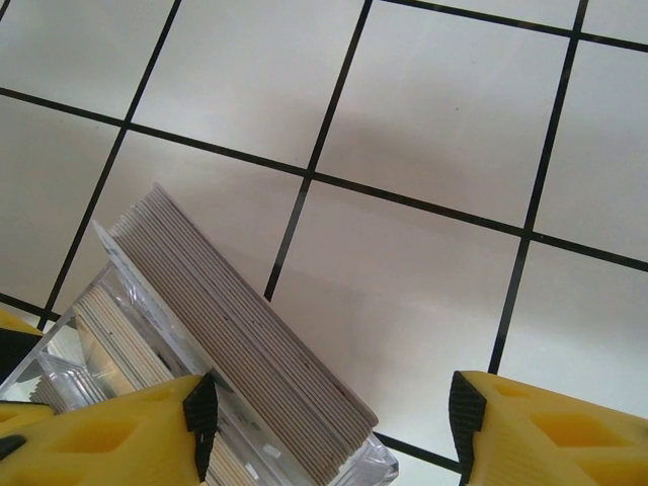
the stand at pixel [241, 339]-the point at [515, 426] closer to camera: the point at [515, 426]
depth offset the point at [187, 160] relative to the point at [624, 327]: 3cm
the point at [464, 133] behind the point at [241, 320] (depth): 9cm
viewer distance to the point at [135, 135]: 20cm
